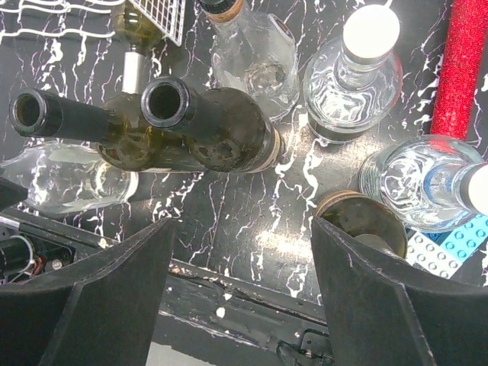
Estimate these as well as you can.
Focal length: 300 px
Looking at this photo, what's the depth of the dark bottle at (x=227, y=133) (cm)? A rough figure will do. Format: JSON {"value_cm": 23}
In the photo, does the dark bottle at (x=227, y=133) appear to the left of the hand? Format: JSON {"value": true}
